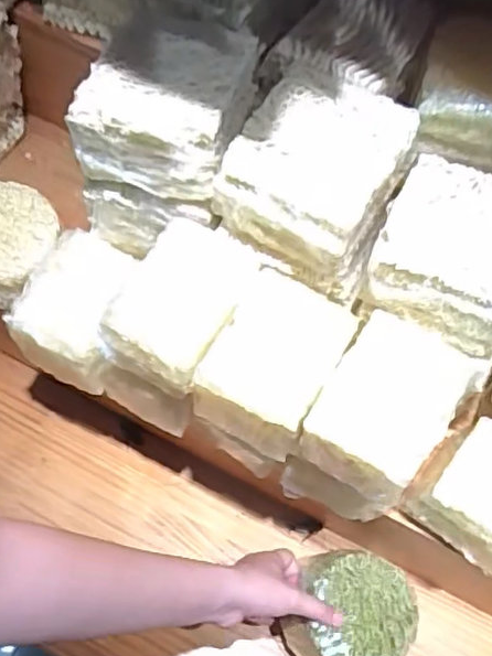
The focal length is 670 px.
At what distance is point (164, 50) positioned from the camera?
1.822ft

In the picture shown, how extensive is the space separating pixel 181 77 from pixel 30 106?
1.095 feet

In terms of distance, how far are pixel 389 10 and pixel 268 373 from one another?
1.098 ft

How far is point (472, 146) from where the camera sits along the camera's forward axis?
0.560 m

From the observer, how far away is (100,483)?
737 millimetres

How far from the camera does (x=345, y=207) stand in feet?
1.627

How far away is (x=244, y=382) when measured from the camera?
1.580 ft

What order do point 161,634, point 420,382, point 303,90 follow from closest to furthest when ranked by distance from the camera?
point 420,382 → point 303,90 → point 161,634

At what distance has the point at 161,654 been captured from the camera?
0.639 m

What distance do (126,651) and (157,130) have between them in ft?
1.587

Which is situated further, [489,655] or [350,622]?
[489,655]

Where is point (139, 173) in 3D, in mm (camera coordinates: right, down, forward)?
(-84, -116, 554)

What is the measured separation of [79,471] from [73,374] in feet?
0.592

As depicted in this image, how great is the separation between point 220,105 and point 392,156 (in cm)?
13.2

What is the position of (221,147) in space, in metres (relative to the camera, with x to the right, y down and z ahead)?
(-0.019, -0.131, 0.535)

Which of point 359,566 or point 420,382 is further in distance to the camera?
point 359,566

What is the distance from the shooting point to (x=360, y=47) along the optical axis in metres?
0.588

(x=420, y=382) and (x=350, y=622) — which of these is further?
(x=350, y=622)

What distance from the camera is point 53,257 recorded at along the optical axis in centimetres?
63.1

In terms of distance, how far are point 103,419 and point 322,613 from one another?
0.354 metres

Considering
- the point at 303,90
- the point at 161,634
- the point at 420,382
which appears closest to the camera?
the point at 420,382

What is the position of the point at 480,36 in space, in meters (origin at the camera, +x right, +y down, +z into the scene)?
(0.193, -0.232, 0.600)

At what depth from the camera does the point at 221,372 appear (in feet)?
1.590
